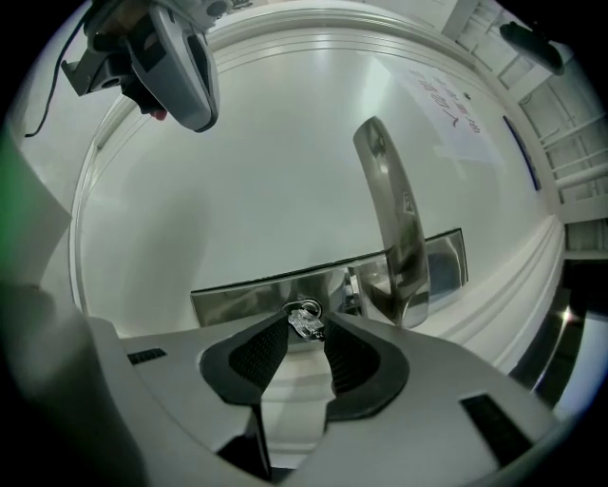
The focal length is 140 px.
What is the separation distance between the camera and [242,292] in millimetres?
132

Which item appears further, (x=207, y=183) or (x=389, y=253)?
(x=207, y=183)

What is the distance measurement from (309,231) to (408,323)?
10.8 centimetres

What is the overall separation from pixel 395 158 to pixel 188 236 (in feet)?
0.689

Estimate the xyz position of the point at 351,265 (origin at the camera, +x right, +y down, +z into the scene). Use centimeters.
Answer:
(4.2, 2.1, 12.7)

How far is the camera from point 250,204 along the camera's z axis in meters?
0.142

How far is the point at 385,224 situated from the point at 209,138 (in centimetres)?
23.7

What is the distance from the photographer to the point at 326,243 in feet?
0.444

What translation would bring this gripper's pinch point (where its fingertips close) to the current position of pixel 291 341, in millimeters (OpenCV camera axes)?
(-8, 47, 22)

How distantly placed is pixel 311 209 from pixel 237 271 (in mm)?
98

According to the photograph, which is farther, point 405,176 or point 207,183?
point 207,183

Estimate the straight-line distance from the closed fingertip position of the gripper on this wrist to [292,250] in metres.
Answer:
0.055

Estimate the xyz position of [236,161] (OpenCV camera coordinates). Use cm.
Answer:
(-8.2, -9.7, 14.6)

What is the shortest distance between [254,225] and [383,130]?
133 millimetres

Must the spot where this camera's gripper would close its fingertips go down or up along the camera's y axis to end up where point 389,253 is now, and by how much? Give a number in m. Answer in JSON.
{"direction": "up", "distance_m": 0.047}

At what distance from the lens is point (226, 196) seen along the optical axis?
0.144 meters

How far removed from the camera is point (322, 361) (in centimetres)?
11.3

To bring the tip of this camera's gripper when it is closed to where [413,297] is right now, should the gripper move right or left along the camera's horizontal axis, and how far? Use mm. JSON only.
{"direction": "right", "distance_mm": 67}

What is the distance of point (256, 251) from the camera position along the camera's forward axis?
139mm

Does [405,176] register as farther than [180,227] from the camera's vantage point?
No

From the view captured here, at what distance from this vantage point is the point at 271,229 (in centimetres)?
13.9

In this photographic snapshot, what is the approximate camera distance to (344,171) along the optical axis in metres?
0.139

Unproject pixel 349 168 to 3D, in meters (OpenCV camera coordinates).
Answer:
(0.046, -0.079, 0.138)

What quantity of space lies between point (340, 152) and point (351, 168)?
2.3 cm

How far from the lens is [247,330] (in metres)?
0.075
